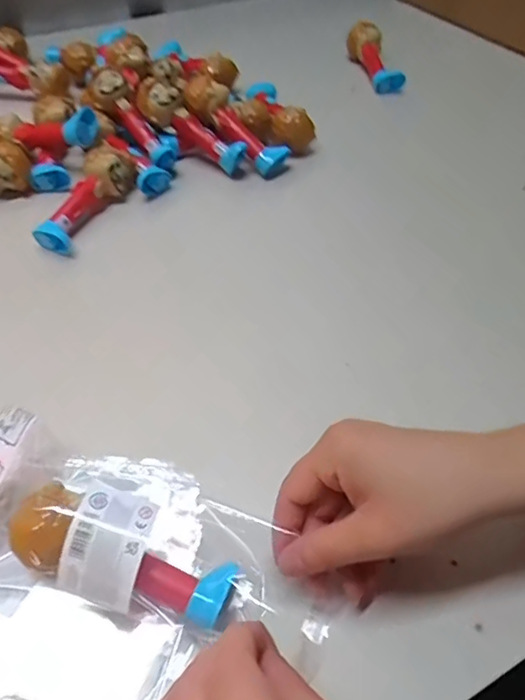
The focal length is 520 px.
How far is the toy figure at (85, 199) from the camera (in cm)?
48.1
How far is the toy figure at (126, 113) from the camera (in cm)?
53.6
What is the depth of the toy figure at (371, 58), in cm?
67.4
